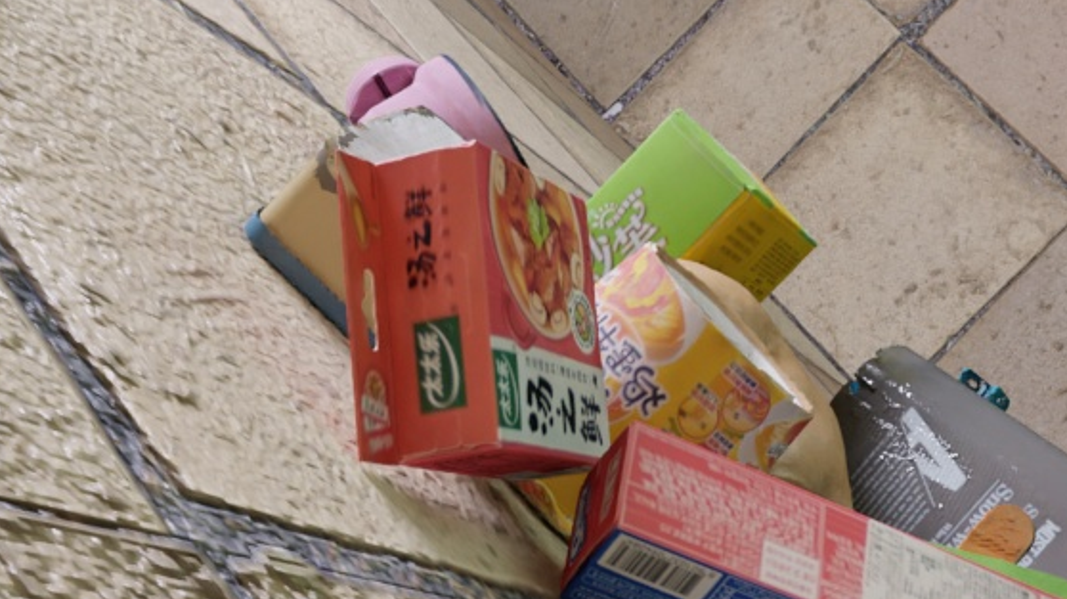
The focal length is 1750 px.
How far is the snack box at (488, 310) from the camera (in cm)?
65.6
